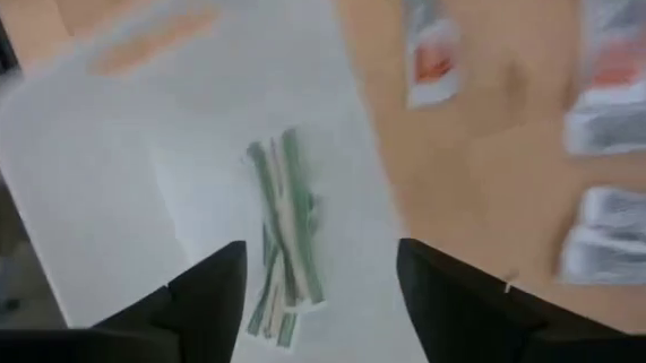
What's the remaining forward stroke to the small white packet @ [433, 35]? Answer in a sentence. The forward offset of the small white packet @ [433, 35] from the gripper's fingertips along the approach axis is 0.083 meters.
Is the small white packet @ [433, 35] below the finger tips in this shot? No.
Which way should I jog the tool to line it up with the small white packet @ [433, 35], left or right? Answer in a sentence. Relative to the gripper, the small white packet @ [433, 35] is on the right.
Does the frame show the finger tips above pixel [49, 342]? Yes.
